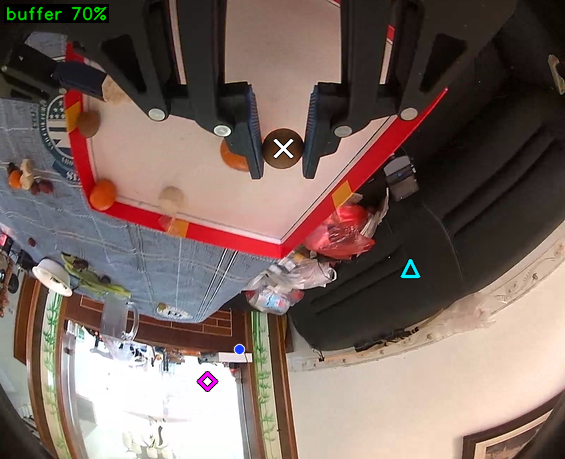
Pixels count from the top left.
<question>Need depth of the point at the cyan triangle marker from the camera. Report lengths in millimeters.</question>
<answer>Approximately 726 mm</answer>
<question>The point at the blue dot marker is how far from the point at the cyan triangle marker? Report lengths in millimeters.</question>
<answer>Approximately 1071 mm</answer>
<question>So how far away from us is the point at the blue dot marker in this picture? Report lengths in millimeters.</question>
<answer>Approximately 1173 mm</answer>
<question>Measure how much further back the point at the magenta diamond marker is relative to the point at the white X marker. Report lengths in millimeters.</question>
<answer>Approximately 994 mm</answer>
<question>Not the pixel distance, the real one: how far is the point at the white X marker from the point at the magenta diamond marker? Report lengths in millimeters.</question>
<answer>Approximately 1548 mm</answer>
